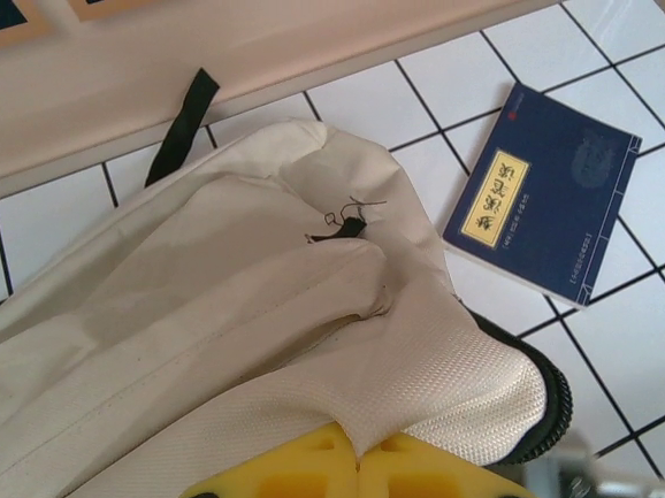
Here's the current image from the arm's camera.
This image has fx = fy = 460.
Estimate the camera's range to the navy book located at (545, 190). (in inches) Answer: The depth is 16 in.
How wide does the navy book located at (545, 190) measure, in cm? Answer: I'd say 13 cm.
